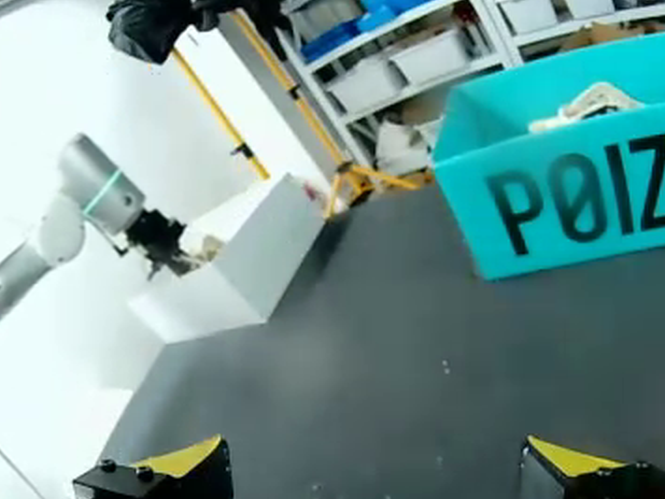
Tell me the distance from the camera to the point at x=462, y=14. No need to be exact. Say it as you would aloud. One hundred ninety-one centimetres.
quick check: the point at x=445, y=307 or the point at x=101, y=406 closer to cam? The point at x=445, y=307.
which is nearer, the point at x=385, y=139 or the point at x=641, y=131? The point at x=641, y=131.
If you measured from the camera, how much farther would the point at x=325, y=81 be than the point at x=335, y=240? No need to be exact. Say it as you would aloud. One hundred seventy-eight centimetres.
